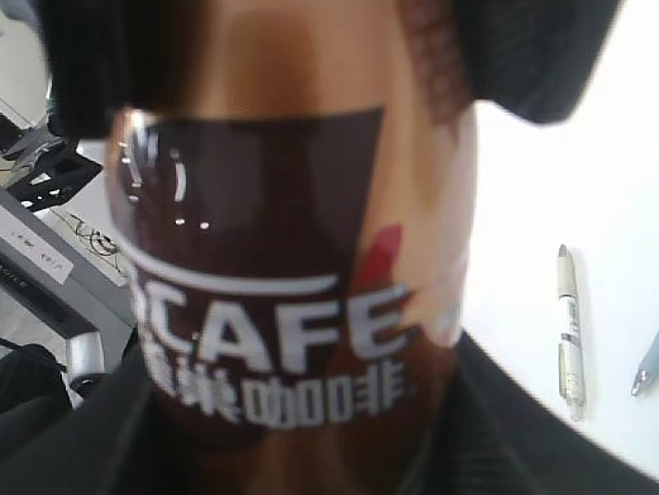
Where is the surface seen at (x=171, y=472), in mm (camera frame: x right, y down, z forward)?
(-24, 35, 98)

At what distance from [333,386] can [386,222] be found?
0.02 m

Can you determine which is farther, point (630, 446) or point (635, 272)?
point (635, 272)

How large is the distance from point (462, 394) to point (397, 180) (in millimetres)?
37

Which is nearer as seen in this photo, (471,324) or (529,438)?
(529,438)

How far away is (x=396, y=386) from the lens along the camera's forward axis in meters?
0.09

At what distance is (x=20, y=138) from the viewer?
249.2 cm

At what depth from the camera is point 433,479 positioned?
104mm

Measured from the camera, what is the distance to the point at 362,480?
9.1 cm

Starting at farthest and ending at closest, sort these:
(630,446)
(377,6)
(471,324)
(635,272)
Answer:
(471,324) > (635,272) > (630,446) > (377,6)

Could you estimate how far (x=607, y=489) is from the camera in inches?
2.72

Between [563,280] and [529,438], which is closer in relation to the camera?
[529,438]

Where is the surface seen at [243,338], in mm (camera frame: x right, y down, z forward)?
(-11, 11, 78)

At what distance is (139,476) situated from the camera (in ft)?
0.27

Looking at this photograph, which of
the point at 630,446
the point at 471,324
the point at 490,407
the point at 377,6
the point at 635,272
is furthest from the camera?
the point at 471,324

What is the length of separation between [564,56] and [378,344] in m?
0.04

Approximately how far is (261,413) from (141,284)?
0.90 inches

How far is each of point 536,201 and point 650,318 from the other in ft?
0.54

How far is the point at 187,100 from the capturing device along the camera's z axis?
67mm

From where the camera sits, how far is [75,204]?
2.26 m

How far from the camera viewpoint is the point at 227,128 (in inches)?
2.64

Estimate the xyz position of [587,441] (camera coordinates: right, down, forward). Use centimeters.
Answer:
(3.2, 2.4, 8.1)
